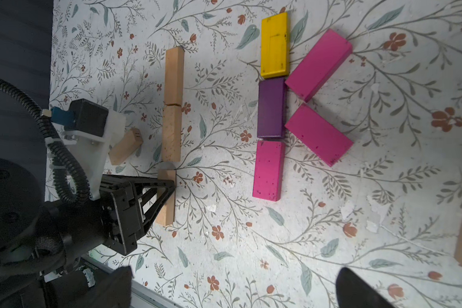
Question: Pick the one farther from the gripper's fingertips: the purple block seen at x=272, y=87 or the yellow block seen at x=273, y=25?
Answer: The yellow block

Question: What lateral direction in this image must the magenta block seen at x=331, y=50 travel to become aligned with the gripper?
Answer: Left

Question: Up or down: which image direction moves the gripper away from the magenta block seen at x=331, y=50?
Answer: Down

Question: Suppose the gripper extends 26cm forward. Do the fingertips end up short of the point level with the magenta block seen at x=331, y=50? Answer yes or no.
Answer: No

